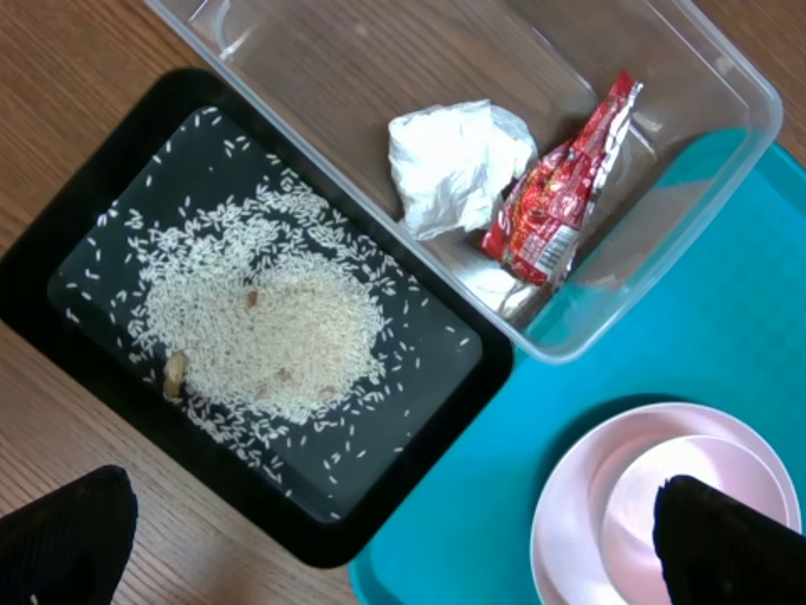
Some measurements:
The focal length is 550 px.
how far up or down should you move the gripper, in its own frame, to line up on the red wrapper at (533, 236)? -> 3.9 centimeters down.
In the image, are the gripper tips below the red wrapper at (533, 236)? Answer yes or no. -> Yes.
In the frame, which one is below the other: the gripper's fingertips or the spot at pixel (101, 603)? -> The spot at pixel (101, 603).
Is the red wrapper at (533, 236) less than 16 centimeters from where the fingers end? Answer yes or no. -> No.
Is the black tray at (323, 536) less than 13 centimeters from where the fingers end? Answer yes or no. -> No.
